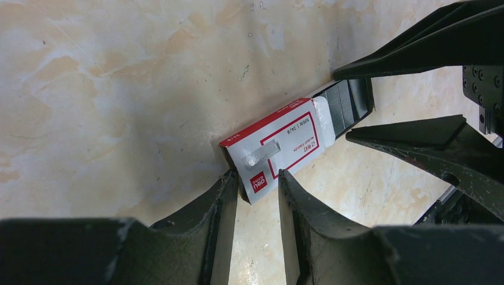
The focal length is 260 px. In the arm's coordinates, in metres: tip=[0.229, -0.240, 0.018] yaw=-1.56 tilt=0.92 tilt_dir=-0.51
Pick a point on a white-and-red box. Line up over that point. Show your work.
White-and-red box: pixel (289, 127)
Where the gripper would land: (256, 175)
Offset right in the image ≈ 0.023 m
Offset up in the image ≈ 0.028 m
Image right, in the arm's axes = (cos(yaw), sin(yaw)) = (cos(-1.56), sin(-1.56)) = (0.011, -1.000)
Image up, in the arm's axes = (-sin(yaw), cos(yaw)) = (1.000, 0.011)
Move = offset right × image right + offset up × image up = 0.023 × (0.011, -1.000) + 0.028 × (1.000, 0.011) = (0.028, -0.023) m
New position = tip + move = (0.229, -0.240) + (0.028, -0.023) = (0.257, -0.263) m
Length of the move = √(0.028² + (-0.023)²) = 0.036 m
Lined up to begin with (within 0.02 m)? 0.036 ≥ 0.02, so no
